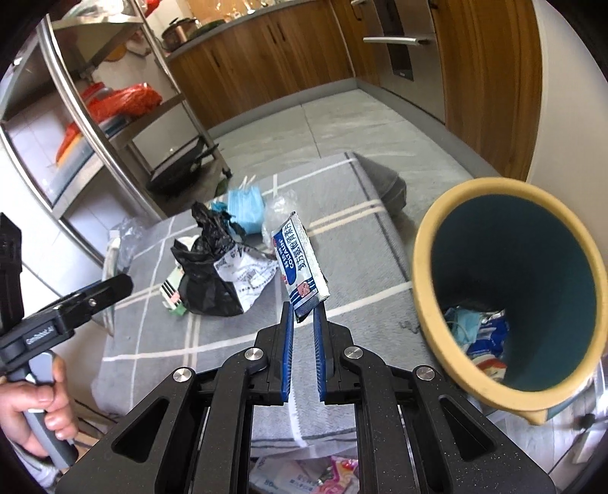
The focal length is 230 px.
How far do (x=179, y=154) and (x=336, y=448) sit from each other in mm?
1035

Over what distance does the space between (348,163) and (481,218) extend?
0.738ft

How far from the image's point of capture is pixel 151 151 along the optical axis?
919 mm

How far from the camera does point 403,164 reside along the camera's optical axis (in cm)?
68.7

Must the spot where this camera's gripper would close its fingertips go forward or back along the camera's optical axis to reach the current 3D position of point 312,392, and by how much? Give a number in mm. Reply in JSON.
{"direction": "forward", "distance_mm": 48}

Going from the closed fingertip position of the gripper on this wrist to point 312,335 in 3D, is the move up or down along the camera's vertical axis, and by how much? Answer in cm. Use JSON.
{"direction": "down", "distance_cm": 4.4}

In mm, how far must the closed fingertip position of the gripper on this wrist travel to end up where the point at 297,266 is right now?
30

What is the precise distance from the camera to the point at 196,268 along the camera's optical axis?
0.231m

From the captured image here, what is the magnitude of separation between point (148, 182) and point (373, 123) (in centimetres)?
109.7

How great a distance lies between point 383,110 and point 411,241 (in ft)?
2.901

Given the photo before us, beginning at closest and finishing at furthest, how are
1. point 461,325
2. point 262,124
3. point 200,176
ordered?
point 461,325 → point 200,176 → point 262,124

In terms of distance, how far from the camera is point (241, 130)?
1.459m

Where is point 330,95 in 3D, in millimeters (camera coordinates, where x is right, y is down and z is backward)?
(183, -1110, -1395)

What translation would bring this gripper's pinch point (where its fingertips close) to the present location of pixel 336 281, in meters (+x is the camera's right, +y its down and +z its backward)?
(0.032, -0.005, -0.112)

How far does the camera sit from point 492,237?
24.6 cm

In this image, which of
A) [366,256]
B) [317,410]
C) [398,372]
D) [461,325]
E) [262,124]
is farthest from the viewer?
[262,124]

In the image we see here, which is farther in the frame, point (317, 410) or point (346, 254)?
point (346, 254)

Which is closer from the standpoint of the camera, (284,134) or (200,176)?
(200,176)

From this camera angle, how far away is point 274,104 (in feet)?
4.630

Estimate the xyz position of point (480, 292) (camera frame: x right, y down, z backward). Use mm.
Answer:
(318, 74, -330)

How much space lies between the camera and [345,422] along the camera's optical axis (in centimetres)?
15.2

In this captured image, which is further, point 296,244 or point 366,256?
point 366,256

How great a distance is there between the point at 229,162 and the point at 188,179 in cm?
36.0

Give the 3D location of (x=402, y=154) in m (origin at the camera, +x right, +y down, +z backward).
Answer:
(0.345, -0.343, -0.725)

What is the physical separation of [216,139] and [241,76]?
52.8 cm

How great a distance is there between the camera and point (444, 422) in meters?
0.041

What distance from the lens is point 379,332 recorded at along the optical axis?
192mm
